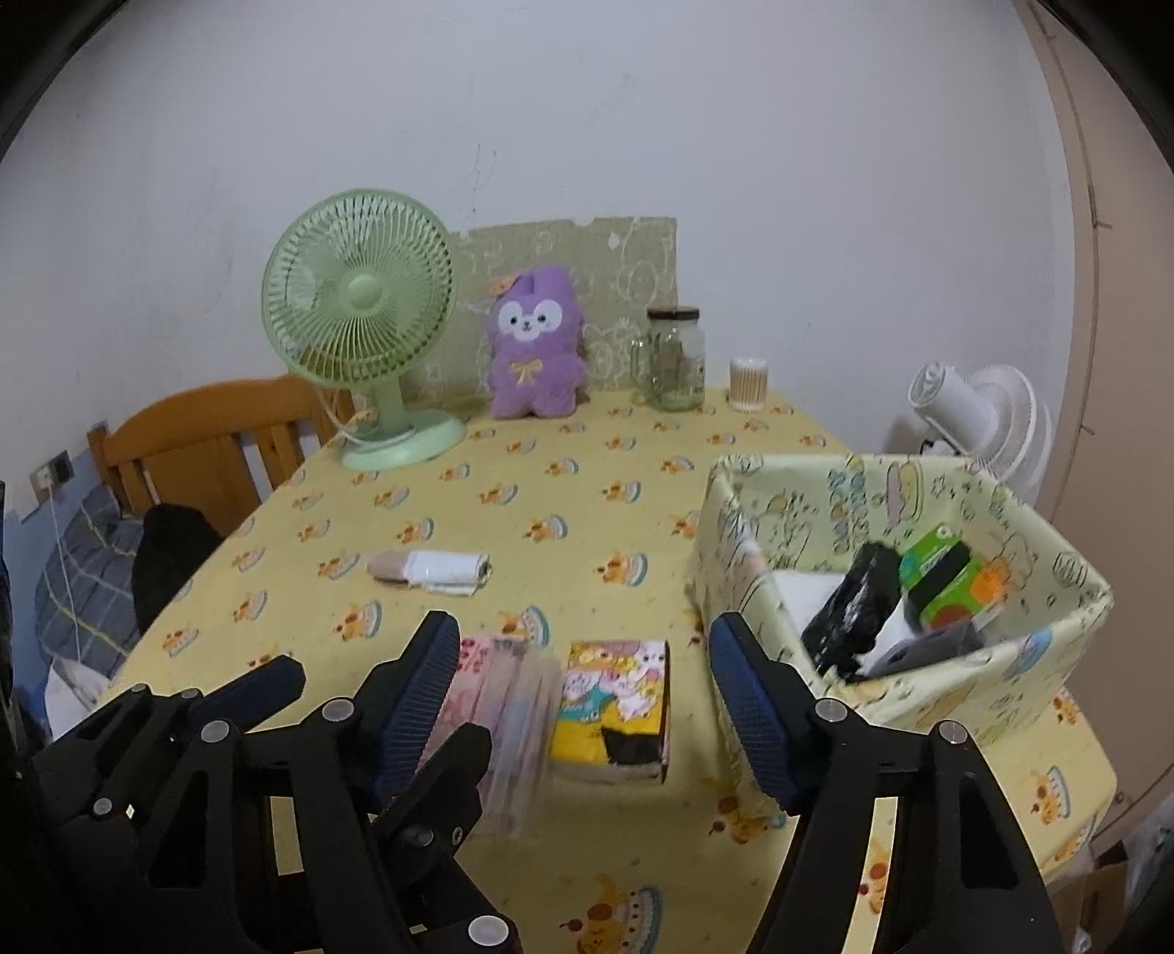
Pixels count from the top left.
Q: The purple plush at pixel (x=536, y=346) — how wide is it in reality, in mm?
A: 124 millimetres
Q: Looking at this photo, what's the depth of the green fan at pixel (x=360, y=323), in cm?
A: 38.5 centimetres
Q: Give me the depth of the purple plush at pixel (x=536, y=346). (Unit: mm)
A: 571 millimetres
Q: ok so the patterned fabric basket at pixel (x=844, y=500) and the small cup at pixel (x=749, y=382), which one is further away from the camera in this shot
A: the small cup
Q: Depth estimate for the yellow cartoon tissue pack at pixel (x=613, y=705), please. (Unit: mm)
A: 190 millimetres
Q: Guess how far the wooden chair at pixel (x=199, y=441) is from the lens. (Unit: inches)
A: 27.2 inches
